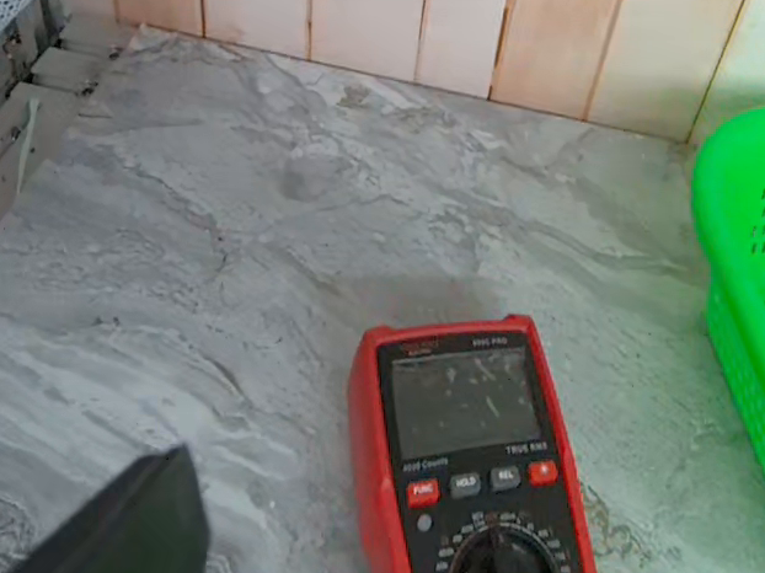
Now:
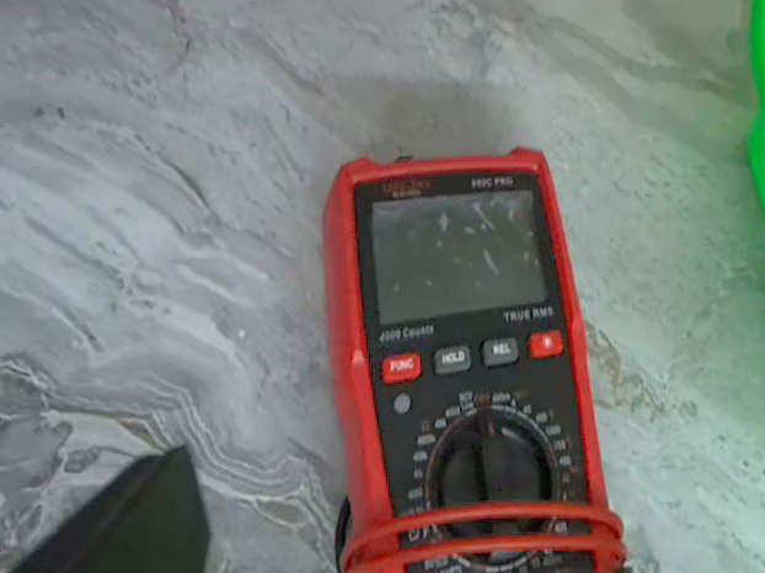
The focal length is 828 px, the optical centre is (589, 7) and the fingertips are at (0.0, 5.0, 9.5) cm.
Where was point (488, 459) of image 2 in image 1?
[500, 570]
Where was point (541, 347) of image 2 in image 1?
[539, 474]
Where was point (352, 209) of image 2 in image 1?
[375, 364]
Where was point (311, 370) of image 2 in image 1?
[334, 534]
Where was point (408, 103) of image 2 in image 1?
[412, 298]
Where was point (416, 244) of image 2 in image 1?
[429, 392]
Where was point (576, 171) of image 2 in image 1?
[558, 347]
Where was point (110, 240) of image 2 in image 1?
[157, 427]
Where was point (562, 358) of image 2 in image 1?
[558, 484]
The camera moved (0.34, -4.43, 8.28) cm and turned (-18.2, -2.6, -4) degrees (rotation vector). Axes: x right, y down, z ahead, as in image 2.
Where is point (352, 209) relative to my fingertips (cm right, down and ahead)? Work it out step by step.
Match in image 1: (375, 364)
Lens distortion: small, but non-square pixels can throw off triangulation
Estimated depth ≈ 27.0 cm
Right of the camera ≈ -7.7 cm
Down from the camera ≈ 6.2 cm
From the fingertips = (right, down, depth) - fingertips = (-7.7, 6.2, 27.0) - (0.0, 5.0, 9.5) = (-7.7, 1.2, 17.5) cm
Would the fingertips close on that exact spot? no
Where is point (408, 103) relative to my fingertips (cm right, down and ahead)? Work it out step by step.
Match in image 1: (412, 298)
Lens distortion: small, but non-square pixels can throw off triangulation
Estimated depth ≈ 35.1 cm
Right of the camera ≈ -7.6 cm
Down from the camera ≈ 3.8 cm
From the fingertips = (right, down, depth) - fingertips = (-7.6, 3.8, 35.1) - (0.0, 5.0, 9.5) = (-7.6, -1.2, 25.6) cm
Would the fingertips close on that exact spot? no
